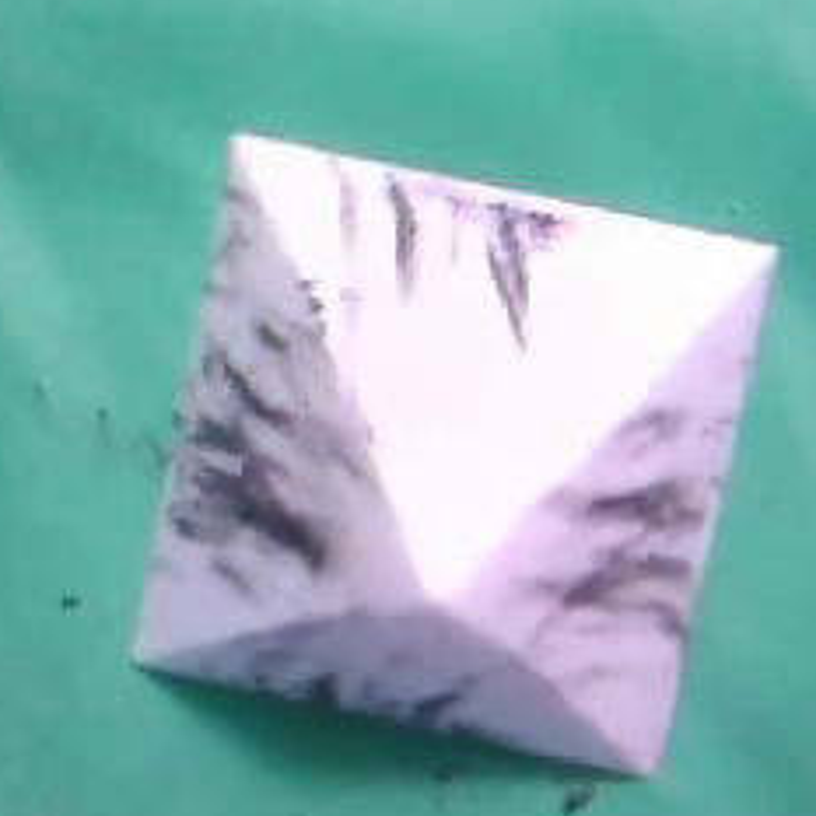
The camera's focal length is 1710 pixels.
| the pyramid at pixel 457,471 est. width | 6 cm |
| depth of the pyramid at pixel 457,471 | 19 cm |
